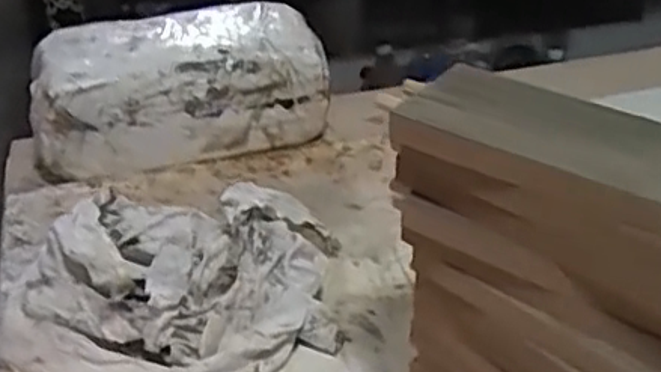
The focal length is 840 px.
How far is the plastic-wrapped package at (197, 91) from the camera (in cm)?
75.4
